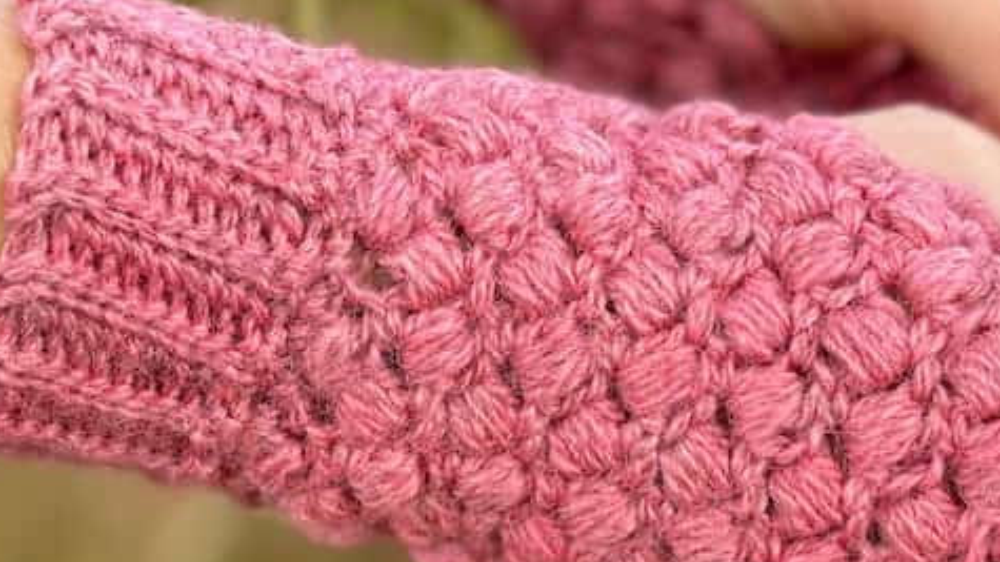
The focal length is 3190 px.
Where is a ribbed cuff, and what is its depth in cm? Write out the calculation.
Pixel: (152, 243)
Edge pixels: (125, 468), (180, 9)
Size in pixels = √((180 - 125)² + (468 - 9)²) = 462 px
Real size ≈ 7.3 cm
Depth = focal length · real size / size in pixels = 3190 · 7.3 / 462 = 50.4 cm
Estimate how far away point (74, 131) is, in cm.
49.5
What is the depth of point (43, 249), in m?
0.496
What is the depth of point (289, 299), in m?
0.508
